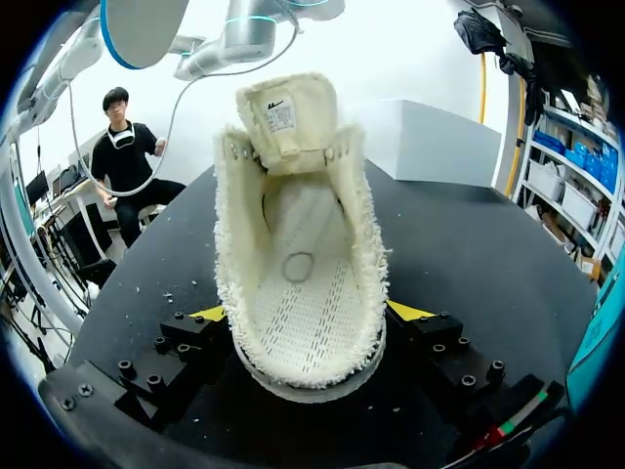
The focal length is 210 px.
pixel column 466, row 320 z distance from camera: 0.11 meters.
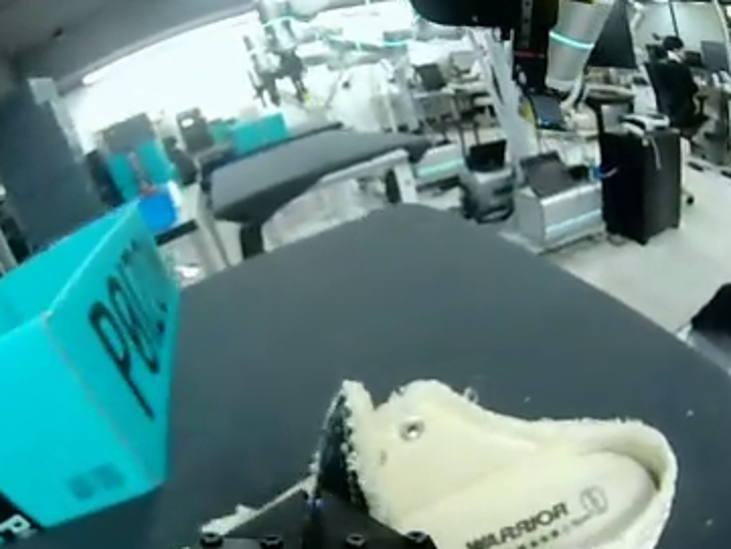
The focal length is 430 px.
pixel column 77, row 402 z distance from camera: 0.22 meters.
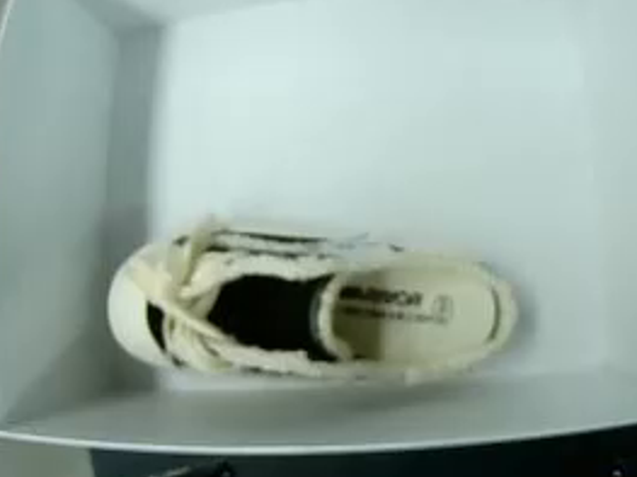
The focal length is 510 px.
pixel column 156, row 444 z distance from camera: 0.22 meters.
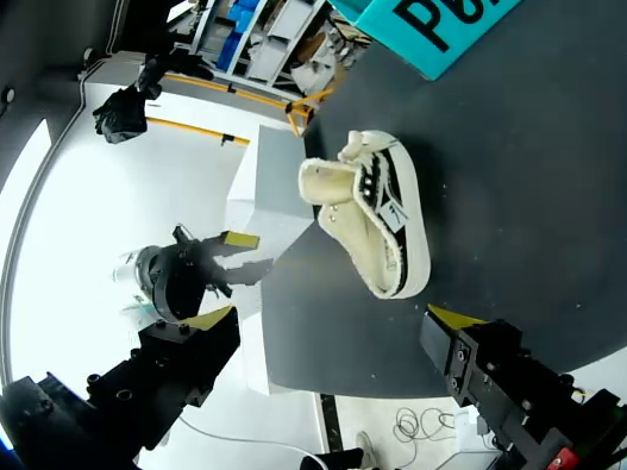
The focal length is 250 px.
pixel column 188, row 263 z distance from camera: 0.30 meters.
